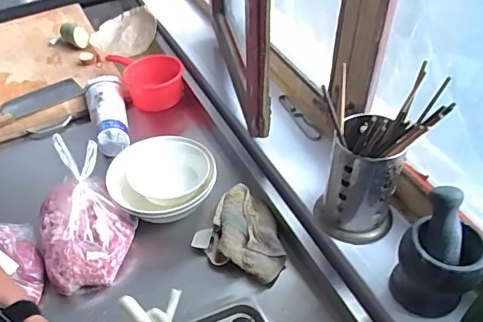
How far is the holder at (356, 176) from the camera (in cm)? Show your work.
Endpoints: (381, 115), (345, 241)
Real size ~ 19.7 cm
Size in the image = sqrt((381 - 345)**2 + (241 - 115)**2) = 131 px
Focal length ~ 470 px
Depth = focal length * real size / size in the image = 470 * 19.7 / 131 = 70.7 cm
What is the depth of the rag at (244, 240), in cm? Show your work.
Endpoints: (213, 215), (284, 266)
Real size ~ 15.5 cm
Size in the image = sqrt((284 - 213)**2 + (266 - 215)**2) = 87 px
Depth = focal length * real size / size in the image = 470 * 15.5 / 87 = 83.7 cm
